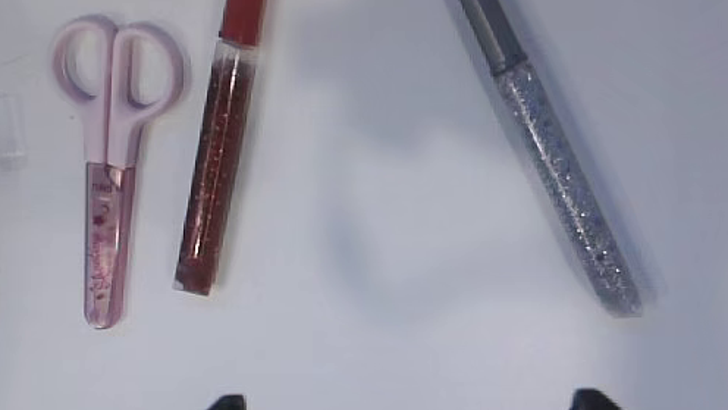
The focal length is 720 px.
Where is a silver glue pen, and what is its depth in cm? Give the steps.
Location: (521, 91)
Edge pixels: (530, 157), (567, 140)
Size in pixels = √((567 − 530)² + (157 − 140)²) = 41 px
Physical size ≈ 1.4 cm
Depth = focal length × physical size / size in pixels = 720 × 1.4 / 41 = 24.6 cm
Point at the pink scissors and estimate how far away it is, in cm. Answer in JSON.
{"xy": [115, 119], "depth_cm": 28.0}
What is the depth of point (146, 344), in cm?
30.5
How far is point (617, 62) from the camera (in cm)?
25.0
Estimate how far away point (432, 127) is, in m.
0.27
